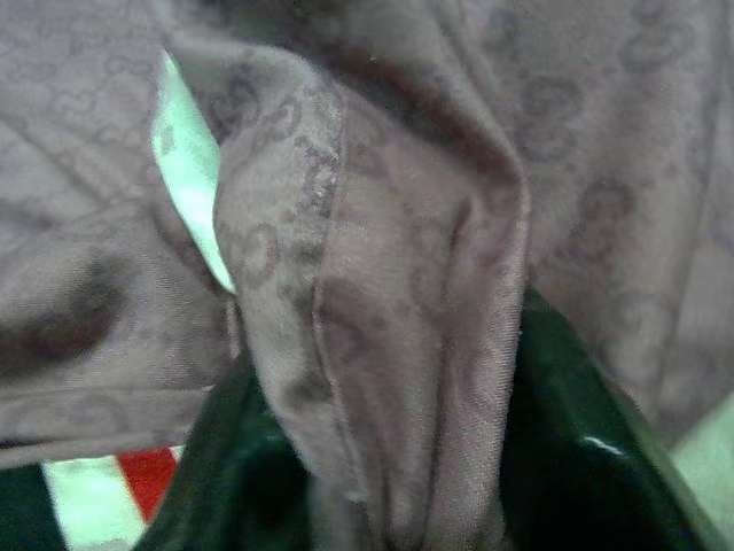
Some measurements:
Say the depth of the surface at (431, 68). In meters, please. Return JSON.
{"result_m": 0.081}
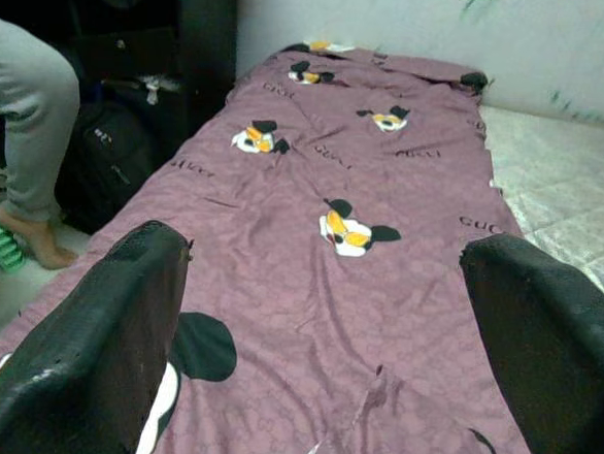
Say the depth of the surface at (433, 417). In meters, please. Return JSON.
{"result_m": 0.376}
